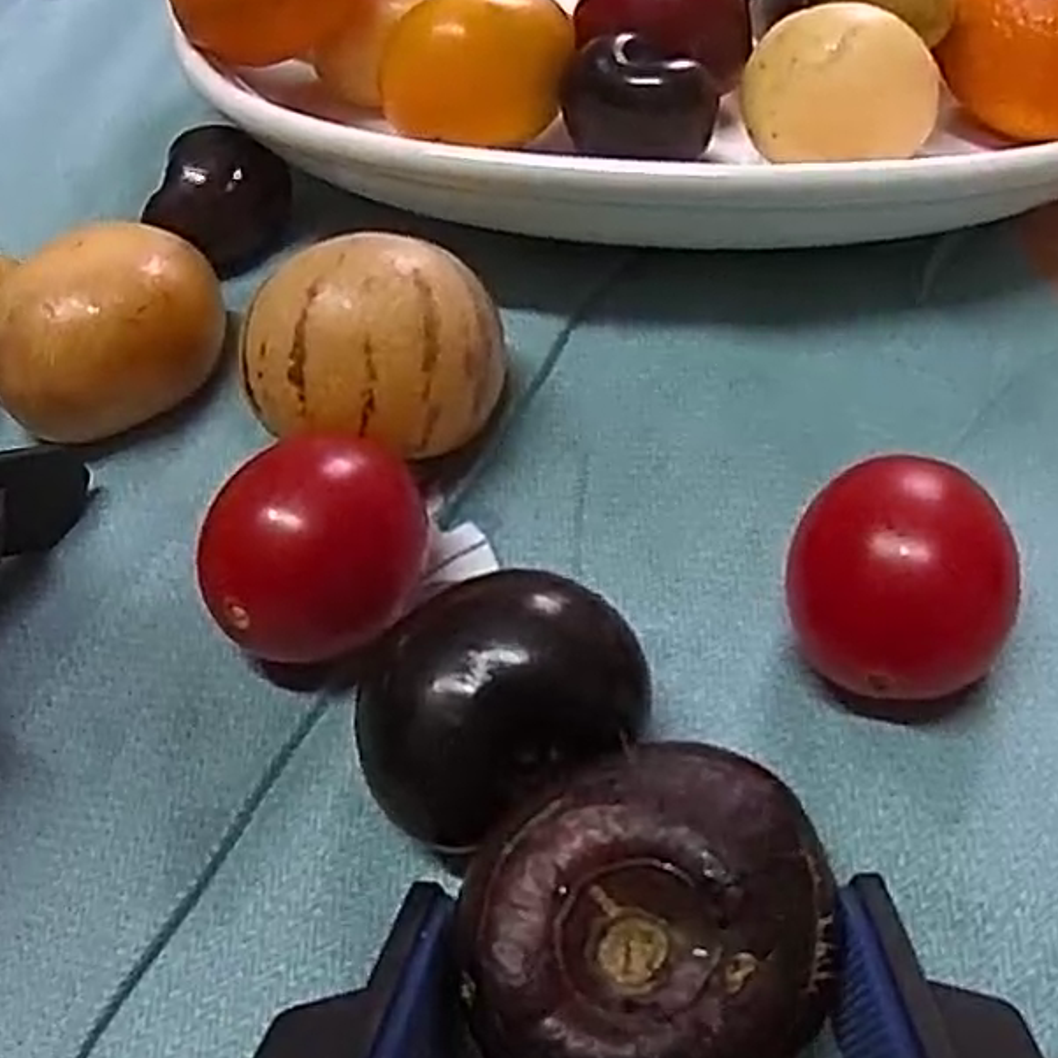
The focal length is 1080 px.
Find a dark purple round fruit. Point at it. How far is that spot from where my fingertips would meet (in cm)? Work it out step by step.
Where the fingertips would meet: at (656, 938), depth: about 12.9 cm
Dark purple round fruit: at (645, 916), depth: about 10.7 cm
Forward = object depth - fingertip depth = 10.7 - 12.9 = -2.2 cm
Right of the fingertips: about -0.1 cm
Down from the fingertips: about -0.9 cm
Straight-line distance = sqrt(forward^2 + right^2 + down^2) = sqrt((-2.2)^2 + (-0.1)^2 + (-0.9)^2) = 2.4 cm
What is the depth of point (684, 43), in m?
0.198
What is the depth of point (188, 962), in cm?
12.4
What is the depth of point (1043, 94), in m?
0.199
